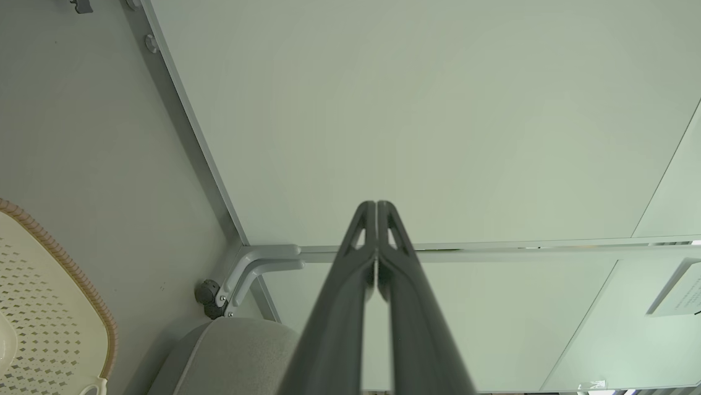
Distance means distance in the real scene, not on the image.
What's the straight distance from the spot at pixel (599, 344) over to the spot at pixel (429, 123)?
117.6 centimetres
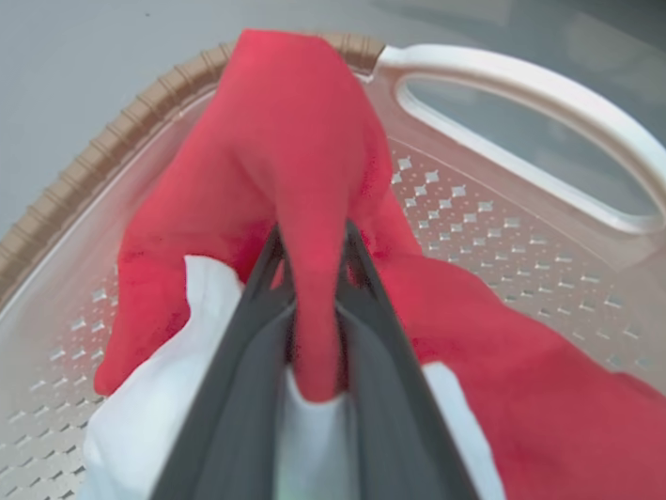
What's the straight distance from the spot at pixel (641, 366) over to the spot at pixel (410, 186)?
12.1 centimetres
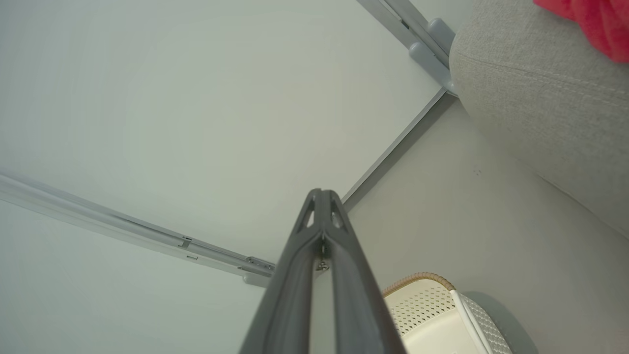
What's the straight distance from the spot at pixel (476, 44) over to the spot at pixel (353, 162)?
54.0 centimetres
